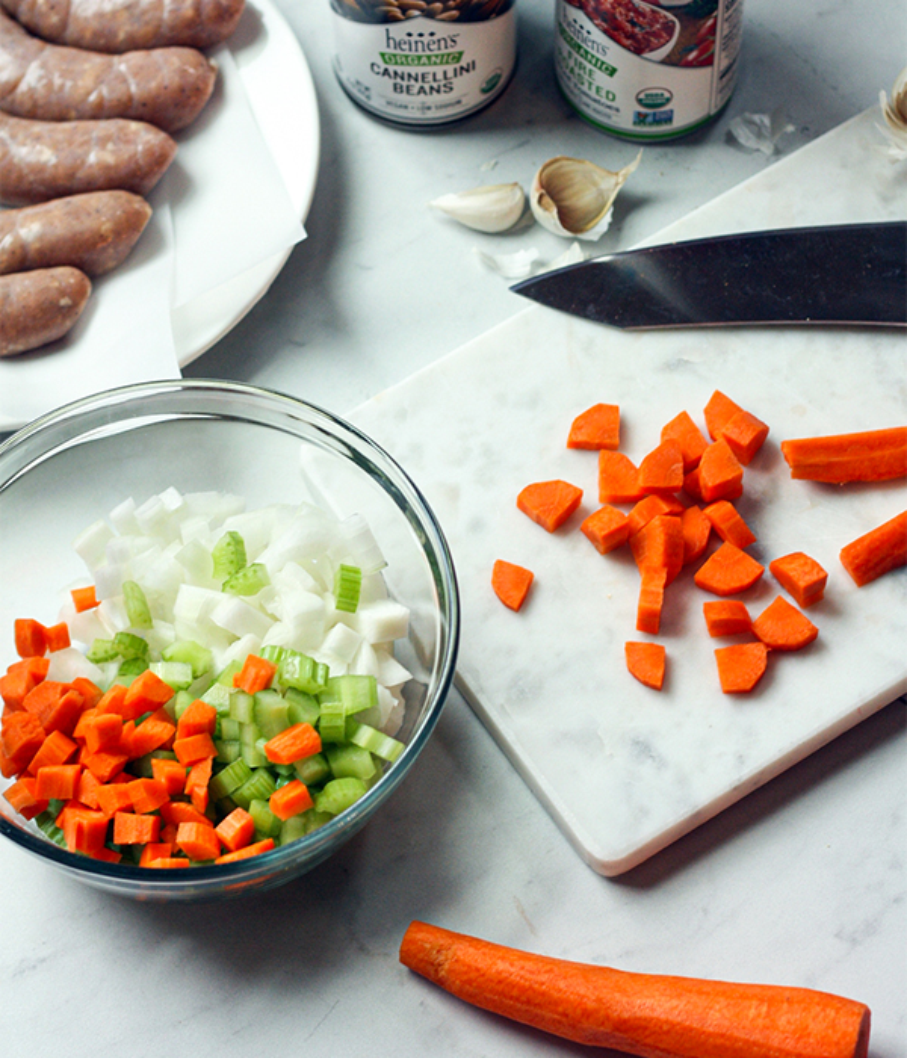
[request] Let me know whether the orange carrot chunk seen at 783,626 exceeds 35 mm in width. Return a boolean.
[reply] False
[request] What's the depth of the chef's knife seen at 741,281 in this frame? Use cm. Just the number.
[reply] 67.6
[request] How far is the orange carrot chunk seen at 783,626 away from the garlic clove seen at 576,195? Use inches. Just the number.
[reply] 8.7
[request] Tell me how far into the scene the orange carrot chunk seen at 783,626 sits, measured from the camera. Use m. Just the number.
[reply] 0.613
